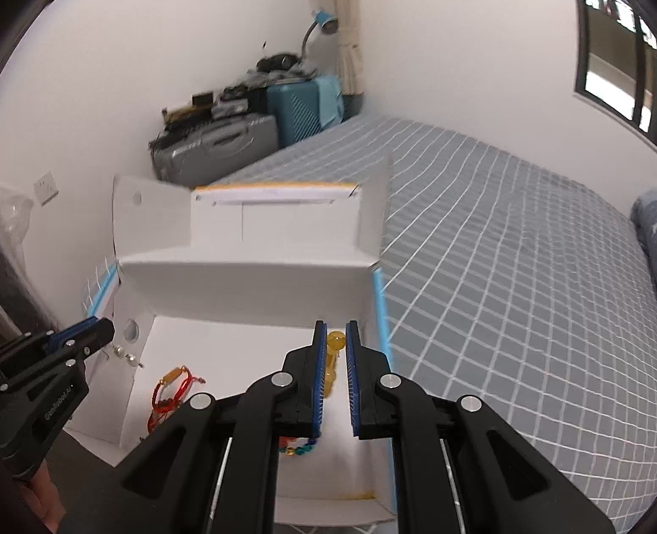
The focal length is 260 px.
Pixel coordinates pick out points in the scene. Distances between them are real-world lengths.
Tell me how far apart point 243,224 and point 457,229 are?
46.2 centimetres

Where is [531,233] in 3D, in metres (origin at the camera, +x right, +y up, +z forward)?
(0.535, 0.088, 0.533)

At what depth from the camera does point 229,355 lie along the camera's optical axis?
312 millimetres

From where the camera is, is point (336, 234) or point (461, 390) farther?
point (336, 234)

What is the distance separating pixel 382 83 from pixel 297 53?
0.459m

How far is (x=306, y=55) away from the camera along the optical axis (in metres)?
1.016

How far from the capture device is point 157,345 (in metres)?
0.313

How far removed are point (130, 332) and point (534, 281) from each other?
72.3cm

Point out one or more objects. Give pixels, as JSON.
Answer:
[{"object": "amber earring", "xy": [332, 349]}]

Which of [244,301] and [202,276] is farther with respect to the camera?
[244,301]

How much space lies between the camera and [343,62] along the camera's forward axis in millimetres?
900

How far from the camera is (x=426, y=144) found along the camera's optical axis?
87.2cm

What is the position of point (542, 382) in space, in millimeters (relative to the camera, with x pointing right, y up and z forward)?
(312, -171, 257)

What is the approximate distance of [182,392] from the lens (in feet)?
0.855

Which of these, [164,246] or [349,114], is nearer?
[164,246]

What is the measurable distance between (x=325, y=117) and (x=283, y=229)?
0.797 meters

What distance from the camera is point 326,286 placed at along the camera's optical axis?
283mm

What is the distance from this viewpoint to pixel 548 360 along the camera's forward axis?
0.282 meters
